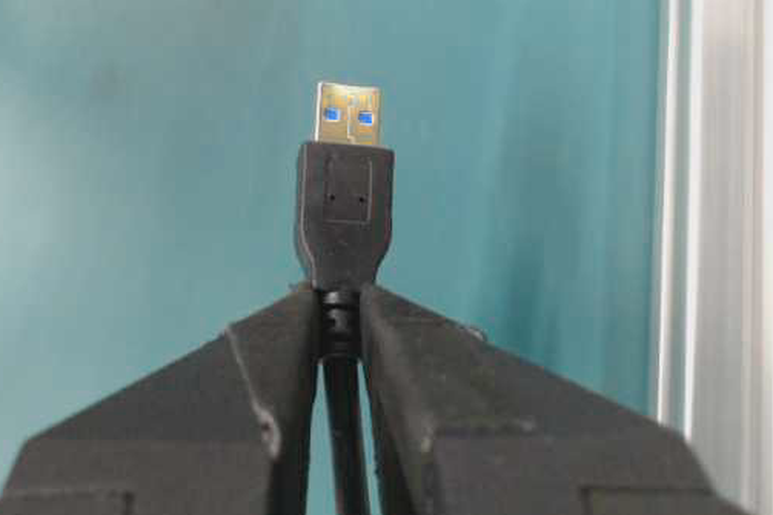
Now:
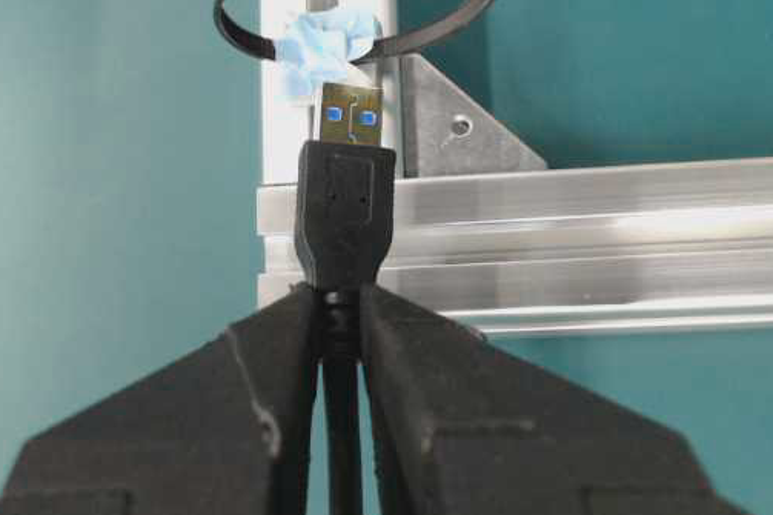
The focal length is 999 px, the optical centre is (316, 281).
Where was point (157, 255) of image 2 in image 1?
out of view
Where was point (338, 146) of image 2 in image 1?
moved
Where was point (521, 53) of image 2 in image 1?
out of view
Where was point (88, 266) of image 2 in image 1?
out of view
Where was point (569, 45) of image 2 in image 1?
out of view
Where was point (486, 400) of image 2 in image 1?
on the gripper
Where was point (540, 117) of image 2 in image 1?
out of view
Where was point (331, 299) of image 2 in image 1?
moved
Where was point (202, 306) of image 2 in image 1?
out of view
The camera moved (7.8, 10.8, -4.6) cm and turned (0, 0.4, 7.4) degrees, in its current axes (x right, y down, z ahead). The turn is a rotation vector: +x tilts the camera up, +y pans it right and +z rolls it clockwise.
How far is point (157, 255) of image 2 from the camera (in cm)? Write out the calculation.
Same point in image 1: out of view, so can't triangulate
Estimated depth ≈ 23.5 cm
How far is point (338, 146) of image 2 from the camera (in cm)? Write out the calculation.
Same point in image 1: it moved, so can't triangulate
Estimated depth ≈ 16.6 cm
